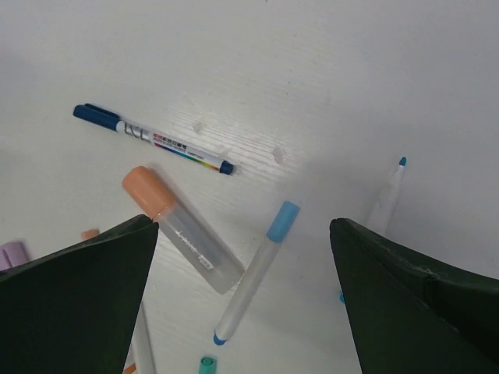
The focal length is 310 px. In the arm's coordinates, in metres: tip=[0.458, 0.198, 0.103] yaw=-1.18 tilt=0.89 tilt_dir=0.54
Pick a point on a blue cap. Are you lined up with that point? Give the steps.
Blue cap: pixel (281, 225)
Spot straight below the gripper: (263, 209)
Error right in the image ≈ 0.015 m
Error up in the image ≈ -0.011 m
Image right, in the arm's axes = (cos(yaw), sin(yaw)) = (cos(-1.18), sin(-1.18)) = (0.381, -0.925)
Image up, in the arm's axes = (-sin(yaw), cos(yaw)) = (0.925, 0.381)
Move = error right · image right + error up · image up = 0.015 · (0.381, -0.925) + (-0.011) · (0.925, 0.381) = (-0.004, -0.018) m
Goal = tip + move = (0.458, 0.198) + (-0.004, -0.018) = (0.454, 0.180) m
Distance to move = √((-0.004)² + (-0.018)²) = 0.018 m
Lined up (within 0.02 m)? 0.018 < 0.02, so yes
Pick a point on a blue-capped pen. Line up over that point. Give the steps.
Blue-capped pen: pixel (87, 112)
Spot straight below the gripper: (263, 209)
Error right in the image ≈ -0.143 m
Error up in the image ≈ 0.077 m
Image right, in the arm's axes = (cos(yaw), sin(yaw)) = (cos(-1.18), sin(-1.18)) = (0.381, -0.925)
Image up, in the arm's axes = (-sin(yaw), cos(yaw)) = (0.925, 0.381)
Move = error right · image right + error up · image up = -0.143 · (0.381, -0.925) + 0.077 · (0.925, 0.381) = (0.017, 0.162) m
Goal = tip + move = (0.458, 0.198) + (0.017, 0.162) = (0.475, 0.360) m
Distance to move = √(0.017² + 0.162²) = 0.163 m
Lined up before moving (within 0.02 m)? 0.163 ≥ 0.02, so no
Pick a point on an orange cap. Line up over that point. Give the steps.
Orange cap: pixel (143, 185)
Spot straight below the gripper: (263, 209)
Error right in the image ≈ -0.090 m
Error up in the image ≈ 0.019 m
Image right, in the arm's axes = (cos(yaw), sin(yaw)) = (cos(-1.18), sin(-1.18)) = (0.381, -0.925)
Image up, in the arm's axes = (-sin(yaw), cos(yaw)) = (0.925, 0.381)
Move = error right · image right + error up · image up = -0.090 · (0.381, -0.925) + 0.019 · (0.925, 0.381) = (-0.017, 0.090) m
Goal = tip + move = (0.458, 0.198) + (-0.017, 0.090) = (0.441, 0.288) m
Distance to move = √((-0.017)² + 0.090²) = 0.092 m
Lined up before moving (within 0.02 m)? 0.092 ≥ 0.02, so no
